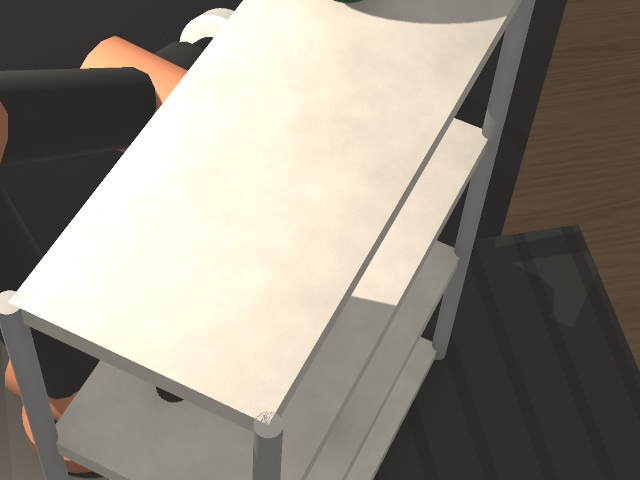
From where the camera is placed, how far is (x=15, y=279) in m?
0.941

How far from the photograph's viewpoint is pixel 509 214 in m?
2.224

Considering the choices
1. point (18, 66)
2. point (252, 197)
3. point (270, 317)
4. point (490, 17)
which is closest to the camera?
point (270, 317)

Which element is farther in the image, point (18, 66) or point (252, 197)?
point (18, 66)

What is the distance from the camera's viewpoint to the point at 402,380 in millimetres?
1307

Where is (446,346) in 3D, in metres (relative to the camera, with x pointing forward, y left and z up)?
(1.326, -0.134, -0.112)

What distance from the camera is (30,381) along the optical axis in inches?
31.13

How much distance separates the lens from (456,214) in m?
1.724

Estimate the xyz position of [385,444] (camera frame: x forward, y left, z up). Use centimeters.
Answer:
(126.3, -6.6, -20.6)

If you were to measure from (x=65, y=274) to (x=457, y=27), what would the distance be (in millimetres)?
330

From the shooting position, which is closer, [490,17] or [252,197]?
[252,197]

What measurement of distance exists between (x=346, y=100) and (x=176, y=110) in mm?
113

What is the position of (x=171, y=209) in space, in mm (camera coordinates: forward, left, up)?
(776, 92, 19)

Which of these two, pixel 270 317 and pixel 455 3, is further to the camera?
pixel 455 3

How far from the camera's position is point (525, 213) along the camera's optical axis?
2.227m

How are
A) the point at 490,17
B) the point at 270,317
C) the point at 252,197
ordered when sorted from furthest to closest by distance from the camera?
the point at 490,17 > the point at 252,197 > the point at 270,317

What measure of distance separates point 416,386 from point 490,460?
0.348ft

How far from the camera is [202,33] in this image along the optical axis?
1.148 meters

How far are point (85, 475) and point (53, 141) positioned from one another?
0.468 meters

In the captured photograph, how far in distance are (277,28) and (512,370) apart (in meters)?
0.597

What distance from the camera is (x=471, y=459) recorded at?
1.277 meters

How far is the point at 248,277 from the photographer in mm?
749

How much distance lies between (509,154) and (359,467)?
1.828 feet
